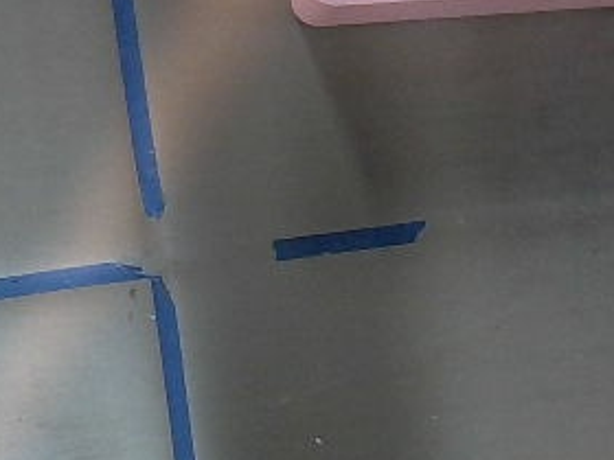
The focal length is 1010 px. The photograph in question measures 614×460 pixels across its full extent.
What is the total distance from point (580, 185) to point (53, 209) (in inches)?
10.09

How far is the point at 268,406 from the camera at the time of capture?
499 mm

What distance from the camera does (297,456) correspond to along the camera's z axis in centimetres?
50.2

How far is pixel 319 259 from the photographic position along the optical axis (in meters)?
0.50

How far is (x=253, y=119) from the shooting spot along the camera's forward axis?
0.49 meters

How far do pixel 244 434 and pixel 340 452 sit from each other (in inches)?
1.94

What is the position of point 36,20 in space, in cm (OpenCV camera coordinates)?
(-12.8, -9.9, 48.0)

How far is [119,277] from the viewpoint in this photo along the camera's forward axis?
1.600 ft

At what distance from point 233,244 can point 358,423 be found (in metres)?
0.11

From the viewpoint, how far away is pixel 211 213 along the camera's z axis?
493 millimetres

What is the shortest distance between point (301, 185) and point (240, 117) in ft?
0.14

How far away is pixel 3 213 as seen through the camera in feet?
1.58

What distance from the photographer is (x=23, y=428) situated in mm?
484

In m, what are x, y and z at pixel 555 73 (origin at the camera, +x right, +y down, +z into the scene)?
(0.118, -0.074, 0.511)

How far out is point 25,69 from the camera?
48.0 centimetres

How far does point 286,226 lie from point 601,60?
0.17 metres

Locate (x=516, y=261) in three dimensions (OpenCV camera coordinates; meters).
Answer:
(0.102, 0.016, 0.512)

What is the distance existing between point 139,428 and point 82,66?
17.7 centimetres
